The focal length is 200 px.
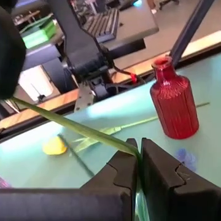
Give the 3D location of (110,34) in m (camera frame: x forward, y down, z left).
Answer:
(0.673, -0.258, 0.000)

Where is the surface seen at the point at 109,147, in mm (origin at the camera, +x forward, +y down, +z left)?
(362, 68, 1)

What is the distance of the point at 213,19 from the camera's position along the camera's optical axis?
271.7 centimetres

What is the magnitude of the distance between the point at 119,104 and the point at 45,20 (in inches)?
19.11

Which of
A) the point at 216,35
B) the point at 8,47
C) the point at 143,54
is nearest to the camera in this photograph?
the point at 8,47

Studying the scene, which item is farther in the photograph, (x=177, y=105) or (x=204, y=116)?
(x=204, y=116)

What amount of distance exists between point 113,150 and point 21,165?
0.694 ft

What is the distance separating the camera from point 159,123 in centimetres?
35.9

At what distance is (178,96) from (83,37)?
228mm

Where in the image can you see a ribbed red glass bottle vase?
(173, 100)

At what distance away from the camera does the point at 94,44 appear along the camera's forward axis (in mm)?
399

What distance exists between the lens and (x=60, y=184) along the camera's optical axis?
34.1cm

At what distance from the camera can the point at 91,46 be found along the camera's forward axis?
0.40 metres

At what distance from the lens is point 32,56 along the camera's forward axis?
2.231ft

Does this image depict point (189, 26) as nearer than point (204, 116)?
No

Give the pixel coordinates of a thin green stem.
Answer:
(75, 128)

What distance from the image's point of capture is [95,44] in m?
0.40

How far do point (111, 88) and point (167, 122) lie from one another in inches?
7.51

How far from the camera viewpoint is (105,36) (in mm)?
675
